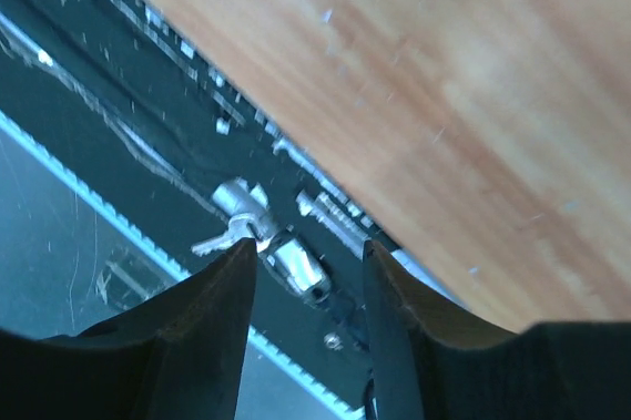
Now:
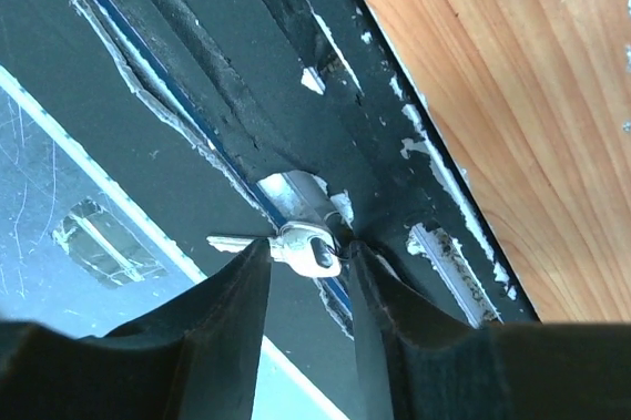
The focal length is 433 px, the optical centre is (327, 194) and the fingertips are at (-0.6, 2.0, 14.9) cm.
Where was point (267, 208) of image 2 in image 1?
[219, 212]
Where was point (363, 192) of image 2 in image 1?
[265, 181]
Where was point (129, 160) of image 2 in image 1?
[140, 205]
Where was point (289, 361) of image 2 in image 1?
[282, 352]
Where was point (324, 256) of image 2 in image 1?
[258, 234]
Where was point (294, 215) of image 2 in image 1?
[234, 211]
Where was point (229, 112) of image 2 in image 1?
[187, 157]
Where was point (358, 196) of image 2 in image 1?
[265, 185]
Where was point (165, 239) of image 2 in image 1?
[168, 260]
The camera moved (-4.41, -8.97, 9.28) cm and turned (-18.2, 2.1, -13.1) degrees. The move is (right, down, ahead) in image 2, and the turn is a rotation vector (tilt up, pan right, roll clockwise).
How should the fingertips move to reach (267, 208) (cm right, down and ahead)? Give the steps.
Match in image 1: (219, 212)
Lens distortion: small
Without the rotation = (219, 212) rotated by (18.2, -2.1, 13.1) degrees = (211, 43)
Shift in y = 43 - 208 = -165 px
Pixels from centre = 43 - 194 = -151 px
Depth = (focal length · move down - pixels from centre · move ahead) / shift = (433 · (-8.97) - (-151) · 9.28) / (-165) = (-3884.01 - (-1401.28)) / (-165) = -2482.73 / (-165) = 15.0 cm
Right of the camera = (x - centre x) · depth / focal length = (267 - 327) · 15.0 / 433 = -2.1 cm
Down from the camera = (y - centre y) · depth / focal length = (208 - 194) · 15.0 / 433 = 0.5 cm
Offset = (right, down, depth) - fingertips = (-2.1, 0.5, 15.0) - (-0.6, 2.0, 14.9) = (-1.5, -1.5, 0.1) cm
Is that point where the fingertips would close? maybe
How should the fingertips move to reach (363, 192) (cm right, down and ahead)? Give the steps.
Match in image 1: (265, 181)
Lens distortion: small
Without the rotation = (265, 181) rotated by (18.2, -2.1, 13.1) degrees = (265, 21)
Shift in y = 21 - 192 = -171 px
Pixels from centre = 21 - 194 = -173 px
Depth = (focal length · move down - pixels from centre · move ahead) / shift = (433 · (-8.97) - (-173) · 9.28) / (-171) = (-3884.01 - (-1605.44)) / (-171) = -2278.57 / (-171) = 13.3 cm
Right of the camera = (x - centre x) · depth / focal length = (363 - 327) · 13.3 / 433 = 1.1 cm
Down from the camera = (y - centre y) · depth / focal length = (192 - 194) · 13.3 / 433 = -0.1 cm
Offset = (right, down, depth) - fingertips = (1.1, -0.1, 13.3) - (-0.6, 2.0, 14.9) = (1.7, -2.1, -1.6) cm
Is that point where the fingertips would close? no
